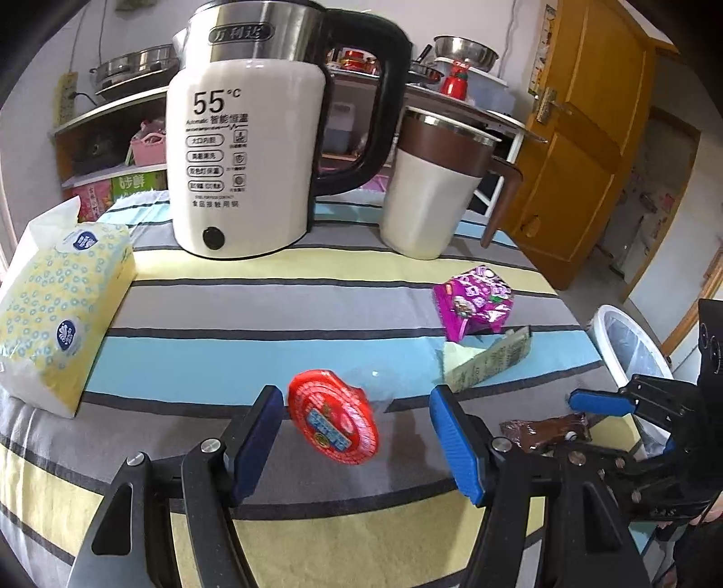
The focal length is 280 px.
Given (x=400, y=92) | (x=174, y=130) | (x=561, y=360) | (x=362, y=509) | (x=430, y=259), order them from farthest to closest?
(x=430, y=259)
(x=561, y=360)
(x=400, y=92)
(x=174, y=130)
(x=362, y=509)

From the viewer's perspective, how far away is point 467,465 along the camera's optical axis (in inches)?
2.83

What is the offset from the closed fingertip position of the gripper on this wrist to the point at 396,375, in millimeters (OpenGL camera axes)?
(23, -1, -32)

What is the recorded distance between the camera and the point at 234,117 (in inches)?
5.28

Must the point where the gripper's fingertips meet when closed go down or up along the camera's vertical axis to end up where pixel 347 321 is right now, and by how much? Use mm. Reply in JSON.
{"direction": "up", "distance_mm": 31}

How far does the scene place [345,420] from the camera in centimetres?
10.4

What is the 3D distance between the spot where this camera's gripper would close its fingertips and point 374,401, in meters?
0.023

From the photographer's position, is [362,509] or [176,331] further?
[176,331]

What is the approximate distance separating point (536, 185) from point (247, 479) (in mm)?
1353

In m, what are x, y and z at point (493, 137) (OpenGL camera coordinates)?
(0.116, 0.154, -0.182)

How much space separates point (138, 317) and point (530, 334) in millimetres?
278

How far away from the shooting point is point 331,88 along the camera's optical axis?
0.176 meters

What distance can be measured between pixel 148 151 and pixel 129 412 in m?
0.928

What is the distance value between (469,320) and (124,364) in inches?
9.03

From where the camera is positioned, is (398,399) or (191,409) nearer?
(191,409)

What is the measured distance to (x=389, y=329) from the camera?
190 millimetres

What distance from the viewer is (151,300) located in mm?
163

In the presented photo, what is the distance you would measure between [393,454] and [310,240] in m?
0.199

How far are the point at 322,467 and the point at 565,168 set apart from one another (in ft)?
4.669

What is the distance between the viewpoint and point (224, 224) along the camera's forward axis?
189mm

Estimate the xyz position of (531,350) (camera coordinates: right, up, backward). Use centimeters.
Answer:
(14.7, -2.9, -20.2)

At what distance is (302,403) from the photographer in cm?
11.3

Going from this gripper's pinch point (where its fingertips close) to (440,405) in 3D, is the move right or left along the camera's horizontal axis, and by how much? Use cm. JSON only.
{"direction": "right", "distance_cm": 3.3}

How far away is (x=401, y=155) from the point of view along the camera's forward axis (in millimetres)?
206

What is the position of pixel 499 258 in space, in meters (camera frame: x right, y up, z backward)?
(0.175, 0.072, -0.308)

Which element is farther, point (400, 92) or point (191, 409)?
point (400, 92)

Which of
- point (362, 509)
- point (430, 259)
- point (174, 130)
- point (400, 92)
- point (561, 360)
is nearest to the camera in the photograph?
point (362, 509)
